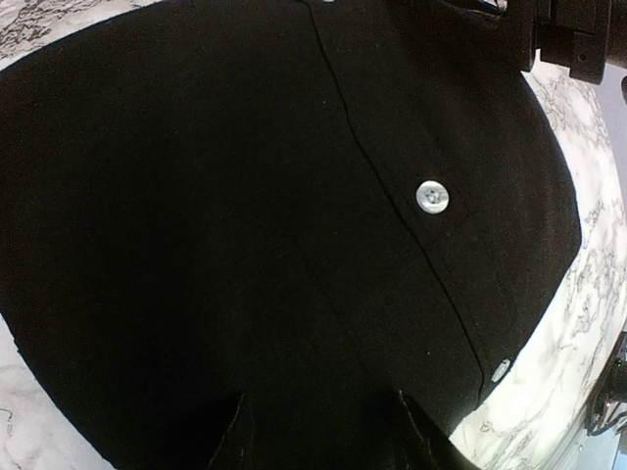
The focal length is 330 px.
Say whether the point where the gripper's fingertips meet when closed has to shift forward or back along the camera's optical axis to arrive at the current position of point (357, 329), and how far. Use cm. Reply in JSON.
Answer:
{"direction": "forward", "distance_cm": 2.1}

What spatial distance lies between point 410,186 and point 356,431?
9.7 cm

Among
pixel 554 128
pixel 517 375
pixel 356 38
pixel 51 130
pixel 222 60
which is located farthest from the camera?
pixel 554 128

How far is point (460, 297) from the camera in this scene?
5.13 inches

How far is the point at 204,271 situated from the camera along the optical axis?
97 mm

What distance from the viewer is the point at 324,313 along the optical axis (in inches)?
4.38

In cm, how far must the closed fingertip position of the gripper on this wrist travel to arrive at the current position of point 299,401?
1.2

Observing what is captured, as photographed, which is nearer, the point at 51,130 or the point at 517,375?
the point at 51,130

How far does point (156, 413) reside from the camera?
82 mm

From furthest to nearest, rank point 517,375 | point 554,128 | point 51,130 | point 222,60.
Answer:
point 554,128
point 517,375
point 222,60
point 51,130

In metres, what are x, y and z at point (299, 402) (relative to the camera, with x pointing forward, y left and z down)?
(0.102, 0.007, 0.054)

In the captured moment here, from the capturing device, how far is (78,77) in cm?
7.9

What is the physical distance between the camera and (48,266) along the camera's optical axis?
0.244 feet

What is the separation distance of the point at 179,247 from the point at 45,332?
51mm

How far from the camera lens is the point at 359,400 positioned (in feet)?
0.356

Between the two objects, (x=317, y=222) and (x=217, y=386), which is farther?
(x=317, y=222)

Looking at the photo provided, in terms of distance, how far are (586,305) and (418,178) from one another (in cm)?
28.7

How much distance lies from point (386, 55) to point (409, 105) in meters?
0.028

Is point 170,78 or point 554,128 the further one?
point 554,128

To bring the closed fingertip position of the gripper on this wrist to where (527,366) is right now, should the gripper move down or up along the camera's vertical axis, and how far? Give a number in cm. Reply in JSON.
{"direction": "down", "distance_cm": 4.0}

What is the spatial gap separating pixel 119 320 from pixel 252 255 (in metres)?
0.047

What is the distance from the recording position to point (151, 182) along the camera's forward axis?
91mm

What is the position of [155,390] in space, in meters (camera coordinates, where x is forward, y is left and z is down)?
(0.084, 0.049, 0.044)

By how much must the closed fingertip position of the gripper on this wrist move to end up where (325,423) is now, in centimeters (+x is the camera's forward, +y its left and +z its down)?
(1.0, -0.1, 1.0)

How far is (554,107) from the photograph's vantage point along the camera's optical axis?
25.8cm

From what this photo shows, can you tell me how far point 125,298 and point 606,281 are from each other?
478 millimetres

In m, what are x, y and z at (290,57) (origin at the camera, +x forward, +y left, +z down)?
(0.115, 0.011, -0.072)
